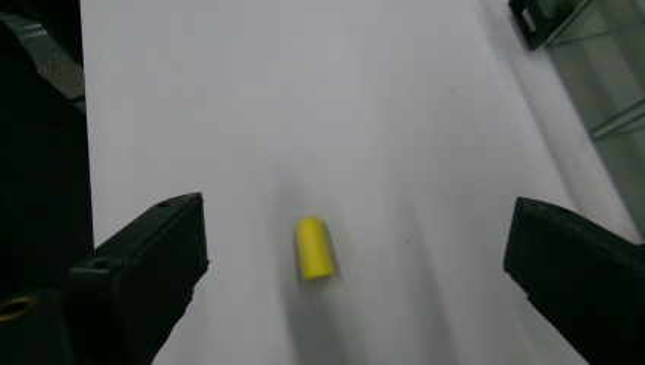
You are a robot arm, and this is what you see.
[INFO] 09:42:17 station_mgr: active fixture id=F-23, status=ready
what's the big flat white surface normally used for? It looks like a tabletop, normally used for putting things on and working at.
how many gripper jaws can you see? Two jaws
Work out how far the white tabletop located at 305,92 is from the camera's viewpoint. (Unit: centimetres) 15.7 cm.
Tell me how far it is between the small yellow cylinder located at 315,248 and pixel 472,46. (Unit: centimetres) 12.2 cm.
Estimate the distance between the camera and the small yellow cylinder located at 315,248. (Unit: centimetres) 12.6 cm.
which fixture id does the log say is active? F-23
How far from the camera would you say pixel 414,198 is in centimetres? 14.0 cm.
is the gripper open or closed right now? The gripper is open.
